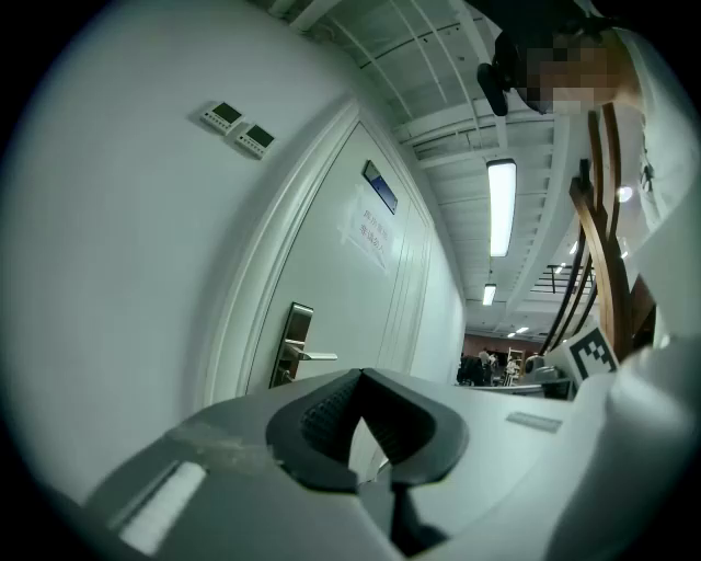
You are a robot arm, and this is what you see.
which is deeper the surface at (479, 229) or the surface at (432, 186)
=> the surface at (479, 229)
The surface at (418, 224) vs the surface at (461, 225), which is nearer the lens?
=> the surface at (418, 224)
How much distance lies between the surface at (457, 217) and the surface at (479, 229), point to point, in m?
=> 0.31 m
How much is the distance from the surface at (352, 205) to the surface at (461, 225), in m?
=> 1.58 m
